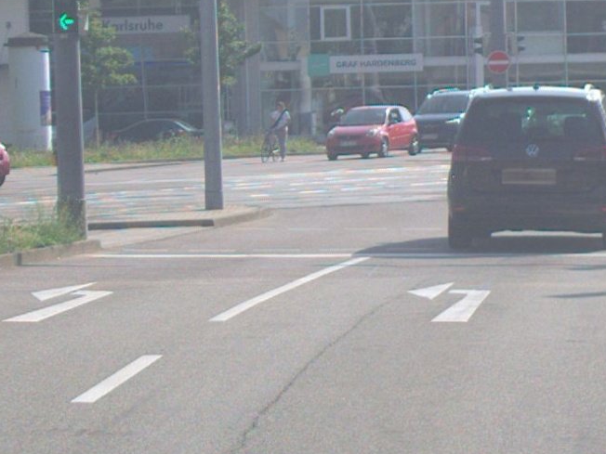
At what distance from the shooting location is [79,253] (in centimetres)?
3156

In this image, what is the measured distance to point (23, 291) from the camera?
25.6 metres

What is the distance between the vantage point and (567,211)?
3246cm

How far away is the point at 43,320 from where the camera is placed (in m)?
22.4
